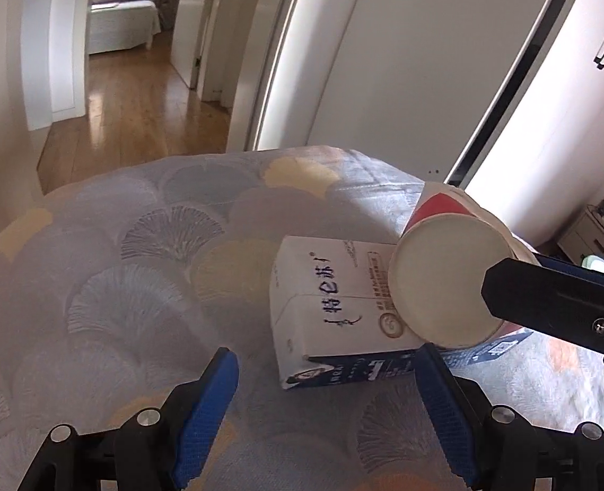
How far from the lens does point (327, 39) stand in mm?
842

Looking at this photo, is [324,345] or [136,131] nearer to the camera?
[324,345]

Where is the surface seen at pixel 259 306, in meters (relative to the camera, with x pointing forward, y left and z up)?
(0.151, 0.020, -0.028)

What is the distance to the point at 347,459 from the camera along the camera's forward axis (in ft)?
0.368

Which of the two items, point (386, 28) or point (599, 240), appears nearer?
point (386, 28)

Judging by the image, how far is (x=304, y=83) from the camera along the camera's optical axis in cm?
94.0

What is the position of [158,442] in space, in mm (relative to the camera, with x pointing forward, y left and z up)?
(66, 37, -49)

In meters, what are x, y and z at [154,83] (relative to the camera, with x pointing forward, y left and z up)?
(2.107, 1.153, 1.259)

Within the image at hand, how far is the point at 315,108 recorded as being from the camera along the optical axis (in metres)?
1.033

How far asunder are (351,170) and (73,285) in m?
0.202

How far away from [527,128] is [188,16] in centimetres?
250.7

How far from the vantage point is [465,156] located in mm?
607

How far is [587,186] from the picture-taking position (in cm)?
134.9

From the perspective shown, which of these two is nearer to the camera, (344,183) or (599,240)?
(344,183)

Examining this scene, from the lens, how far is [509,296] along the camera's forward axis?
0.082 metres

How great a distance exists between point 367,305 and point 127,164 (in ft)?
5.228

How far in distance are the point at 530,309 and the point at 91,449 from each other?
0.132m

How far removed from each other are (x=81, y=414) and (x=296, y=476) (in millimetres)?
90

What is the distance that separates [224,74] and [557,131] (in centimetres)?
185.3

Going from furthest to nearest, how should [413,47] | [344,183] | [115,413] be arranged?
1. [413,47]
2. [344,183]
3. [115,413]

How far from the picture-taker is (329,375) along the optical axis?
0.121m

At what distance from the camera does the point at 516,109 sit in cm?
48.4

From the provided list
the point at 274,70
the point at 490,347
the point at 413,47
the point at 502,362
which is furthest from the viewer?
the point at 274,70
